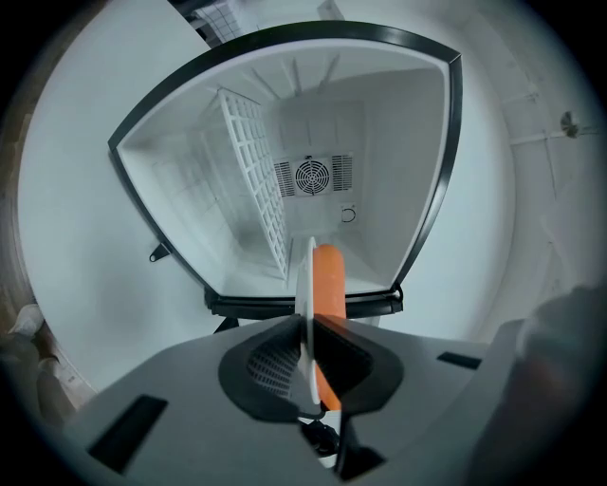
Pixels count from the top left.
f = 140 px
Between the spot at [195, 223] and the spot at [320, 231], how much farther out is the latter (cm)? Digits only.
17.7
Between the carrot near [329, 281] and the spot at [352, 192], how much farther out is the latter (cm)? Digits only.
21.0
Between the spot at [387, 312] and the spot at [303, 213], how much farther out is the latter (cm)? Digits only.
13.1
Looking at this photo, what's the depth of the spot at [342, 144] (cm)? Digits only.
27.6
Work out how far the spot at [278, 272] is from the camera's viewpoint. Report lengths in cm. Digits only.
34.4
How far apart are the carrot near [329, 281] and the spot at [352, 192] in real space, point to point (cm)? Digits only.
29.0
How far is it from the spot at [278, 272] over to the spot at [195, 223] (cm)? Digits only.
21.9
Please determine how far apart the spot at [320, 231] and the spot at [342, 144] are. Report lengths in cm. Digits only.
24.5
